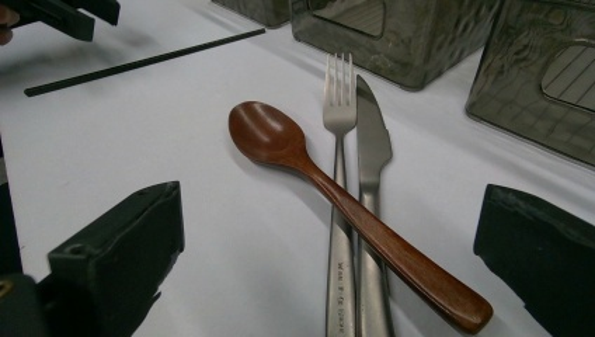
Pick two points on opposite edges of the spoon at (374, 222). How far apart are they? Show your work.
Real size ≈ 17.4 cm
Edges: (233, 108), (489, 316)
Size in pixels = √((489 - 233)² + (316 - 108)²) = 330 px
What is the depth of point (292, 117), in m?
0.223
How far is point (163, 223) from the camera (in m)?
0.072
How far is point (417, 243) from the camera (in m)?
0.146
